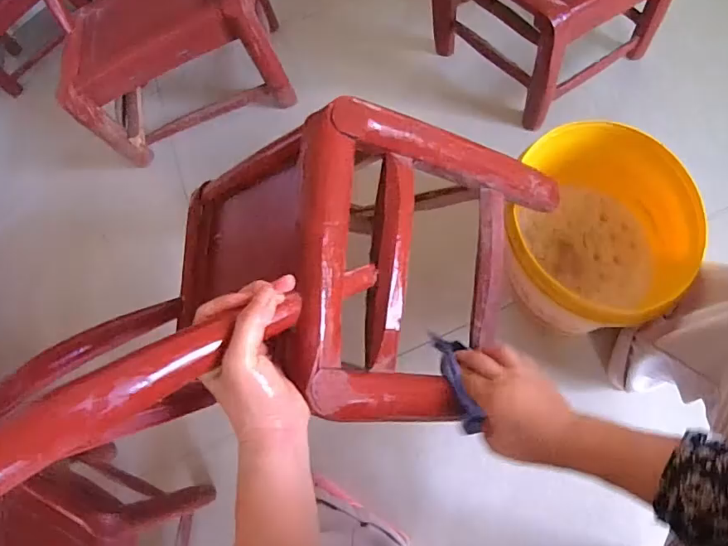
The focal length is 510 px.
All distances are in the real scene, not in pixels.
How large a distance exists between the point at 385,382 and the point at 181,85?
100.0 centimetres

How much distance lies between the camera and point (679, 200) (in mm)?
590

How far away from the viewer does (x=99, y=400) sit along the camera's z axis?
11.11 inches

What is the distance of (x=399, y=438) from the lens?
76.4 centimetres

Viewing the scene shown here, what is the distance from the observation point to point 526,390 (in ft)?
1.369

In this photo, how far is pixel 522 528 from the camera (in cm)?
70.7

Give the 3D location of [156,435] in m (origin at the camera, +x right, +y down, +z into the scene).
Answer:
(-0.390, 0.284, 0.852)

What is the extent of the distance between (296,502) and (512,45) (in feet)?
3.589

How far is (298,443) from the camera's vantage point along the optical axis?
0.350 metres

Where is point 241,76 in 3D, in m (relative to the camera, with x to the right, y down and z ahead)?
(-0.272, -0.440, 1.048)

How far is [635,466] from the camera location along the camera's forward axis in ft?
1.071

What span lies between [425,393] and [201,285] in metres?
0.350

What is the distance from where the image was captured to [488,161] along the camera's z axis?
1.643 ft

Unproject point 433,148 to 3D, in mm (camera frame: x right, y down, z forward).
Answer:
(62, -116, 457)

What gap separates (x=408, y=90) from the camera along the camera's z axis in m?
1.335
